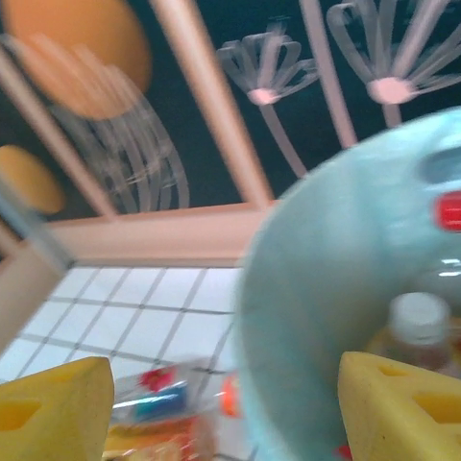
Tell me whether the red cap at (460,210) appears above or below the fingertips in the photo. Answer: above
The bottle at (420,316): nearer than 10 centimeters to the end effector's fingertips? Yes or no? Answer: no
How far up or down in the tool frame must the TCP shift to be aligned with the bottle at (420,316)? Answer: 8.5 centimeters down
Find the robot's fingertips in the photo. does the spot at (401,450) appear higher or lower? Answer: lower
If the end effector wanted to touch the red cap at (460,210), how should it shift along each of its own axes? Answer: 16.7 centimeters to the right, 2.9 centimeters down and 17.3 centimeters forward
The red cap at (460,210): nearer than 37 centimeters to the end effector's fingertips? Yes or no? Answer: yes
